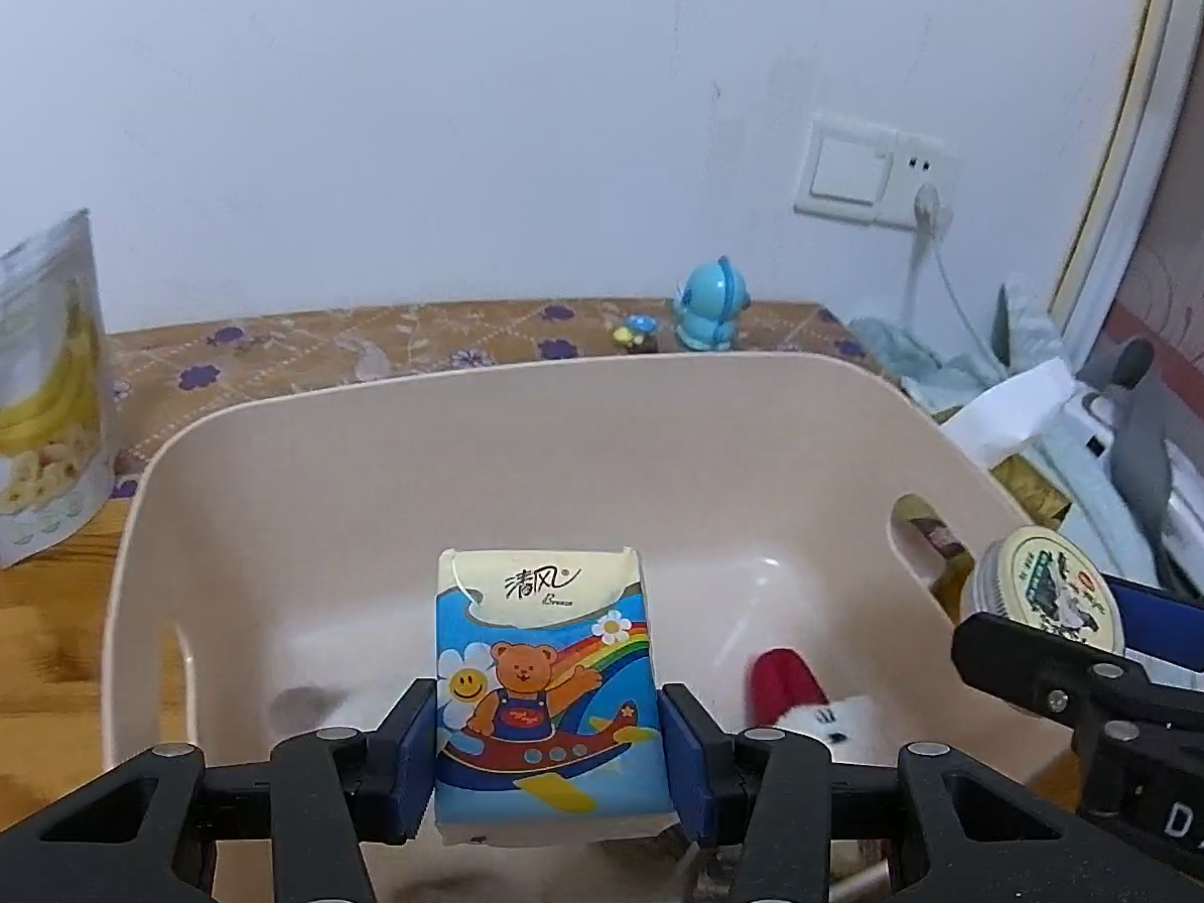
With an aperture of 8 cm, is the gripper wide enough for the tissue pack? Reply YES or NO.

YES

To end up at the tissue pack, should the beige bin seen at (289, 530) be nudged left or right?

right

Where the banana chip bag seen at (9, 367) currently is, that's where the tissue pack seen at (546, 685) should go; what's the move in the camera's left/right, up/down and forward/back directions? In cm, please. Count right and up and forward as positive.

[-25.1, 10.3, 13.8]

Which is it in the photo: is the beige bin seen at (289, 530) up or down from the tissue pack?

up

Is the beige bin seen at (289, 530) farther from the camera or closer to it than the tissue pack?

farther

